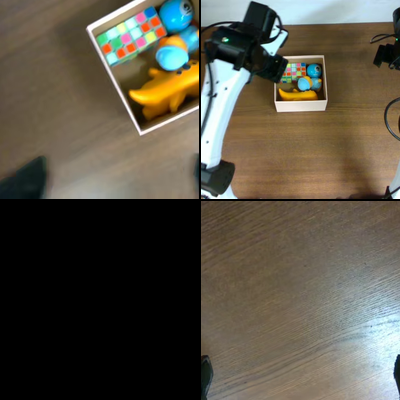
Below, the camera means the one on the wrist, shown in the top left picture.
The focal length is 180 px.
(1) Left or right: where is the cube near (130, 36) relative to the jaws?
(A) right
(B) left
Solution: A
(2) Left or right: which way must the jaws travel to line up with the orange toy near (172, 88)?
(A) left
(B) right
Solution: B
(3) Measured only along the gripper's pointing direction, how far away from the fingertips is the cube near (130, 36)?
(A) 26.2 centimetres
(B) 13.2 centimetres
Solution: A
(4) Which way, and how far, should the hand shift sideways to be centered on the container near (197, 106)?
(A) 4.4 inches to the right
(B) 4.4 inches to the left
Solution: A
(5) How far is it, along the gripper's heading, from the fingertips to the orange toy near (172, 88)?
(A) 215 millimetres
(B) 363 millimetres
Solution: A
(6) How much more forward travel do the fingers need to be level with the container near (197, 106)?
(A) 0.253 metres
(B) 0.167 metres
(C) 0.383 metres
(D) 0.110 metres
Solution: B
